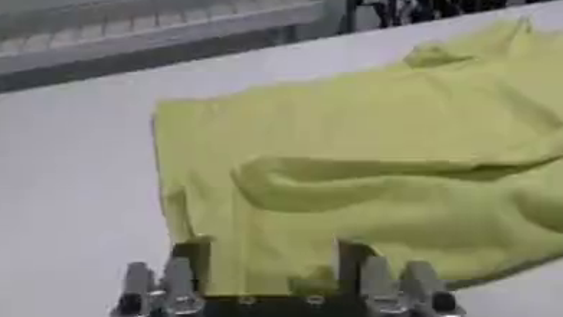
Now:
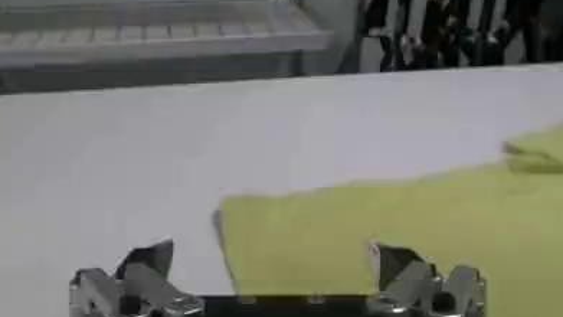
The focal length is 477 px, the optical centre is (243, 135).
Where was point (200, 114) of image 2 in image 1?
[190, 94]
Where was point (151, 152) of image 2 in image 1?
[140, 137]
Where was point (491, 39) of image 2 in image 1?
out of view
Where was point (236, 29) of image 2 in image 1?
[226, 11]
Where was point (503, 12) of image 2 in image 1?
out of view
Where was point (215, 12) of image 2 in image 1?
out of view
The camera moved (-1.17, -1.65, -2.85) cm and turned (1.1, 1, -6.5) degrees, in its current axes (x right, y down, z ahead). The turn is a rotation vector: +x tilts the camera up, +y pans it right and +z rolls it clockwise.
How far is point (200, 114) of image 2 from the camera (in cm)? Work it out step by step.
Match in image 1: (190, 94)
Lens distortion: small
With the camera's turn undone = (190, 94) rotated by (-1.1, -1, 6.5) degrees = (186, 97)
Disparity in y = 97 − 114 = -17 px
Pixels from centre = 97 − 135 = -38 px
Depth = (focal length × move down − pixels from centre × move ahead) / disparity = (477 × (-1.65) − (-38) × (-2.85)) / (-17) = (-787.05 − 108.3) / (-17) = -895.35 / (-17) = 52.7 cm
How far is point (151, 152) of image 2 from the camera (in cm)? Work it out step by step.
Match in image 1: (140, 137)
Lens distortion: small
With the camera's turn undone = (140, 137) rotated by (-1.1, -1, 6.5) degrees = (131, 134)
Disparity in x = 131 − 151 = -20 px
Pixels from centre = 131 − 243 = -112 px
Depth = (focal length × move right − pixels from centre × move ahead) / disparity = (477 × (-1.17) − (-112) × (-2.85)) / (-20) = (-558.09 − 319.2) / (-20) = -877.29 / (-20) = 43.9 cm
